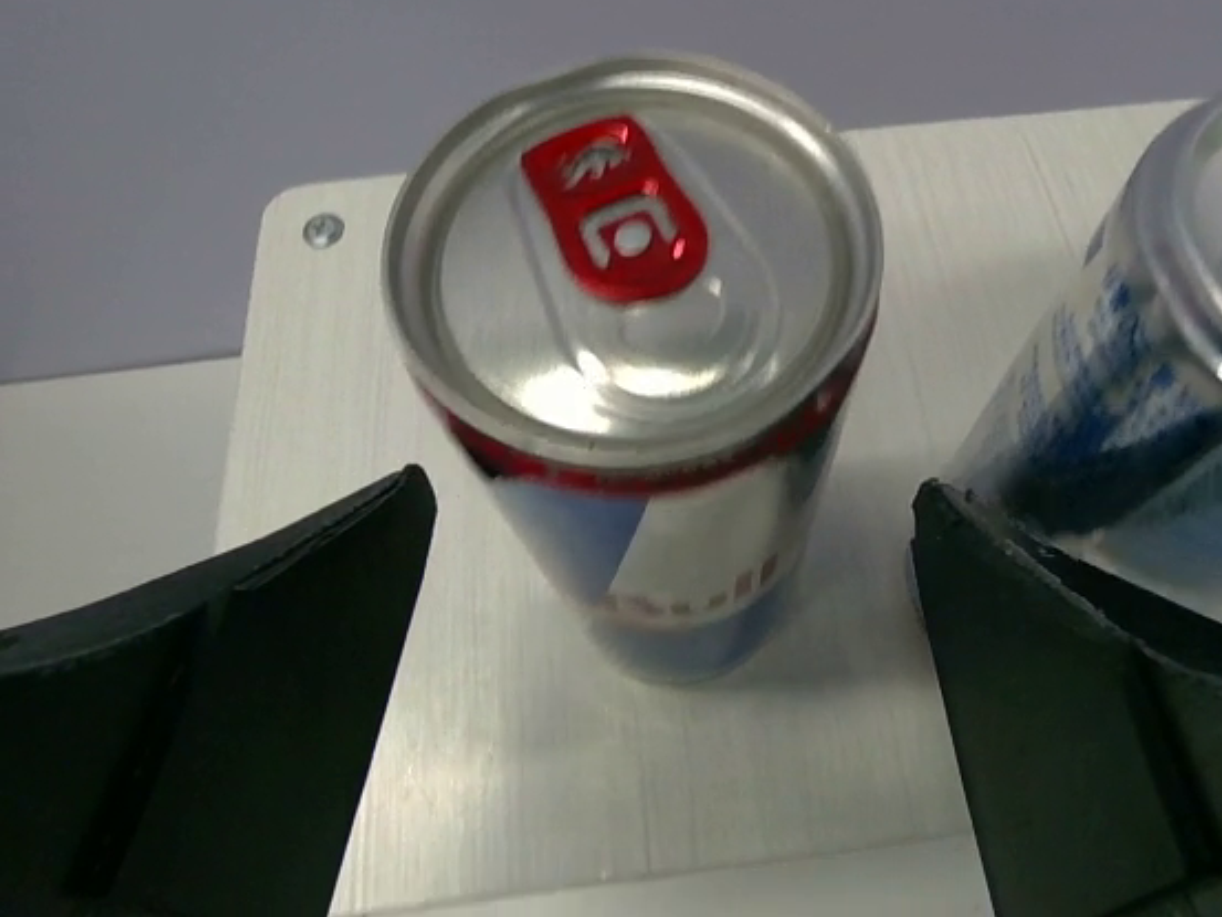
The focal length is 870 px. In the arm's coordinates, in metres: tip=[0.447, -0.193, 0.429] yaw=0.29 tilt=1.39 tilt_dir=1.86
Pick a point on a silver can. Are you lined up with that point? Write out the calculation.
Silver can: at (1205, 409)
Going straight down, the gripper lands at: (669, 497)
Gap right in the image ≈ 0.057 m
Gap up in the image ≈ -0.014 m (measured in the arm's xy plane; from this camera angle, the point appears above the landing spot)
Image right, in the arm's axes = (cos(yaw), sin(yaw)) = (cos(0.29), sin(0.29)) = (0.958, 0.286)
Image up, in the arm's axes = (-sin(yaw), cos(yaw)) = (-0.286, 0.958)
Move = gap right × image right + gap up × image up = 0.057 × (0.958, 0.286) + (-0.014) × (-0.286, 0.958) = (0.059, 0.003) m
Target = tip + move = (0.447, -0.193) + (0.059, 0.003) = (0.506, -0.190) m
Distance to move = √(0.059² + 0.003²) = 0.059 m
Lined up (within 0.02 m)? 0.059 ≥ 0.02, so no
